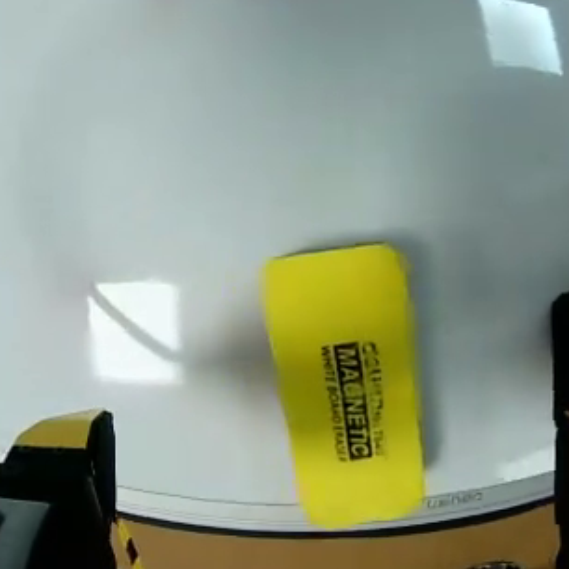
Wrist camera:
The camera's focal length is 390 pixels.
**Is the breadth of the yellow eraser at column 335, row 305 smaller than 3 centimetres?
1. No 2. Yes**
1

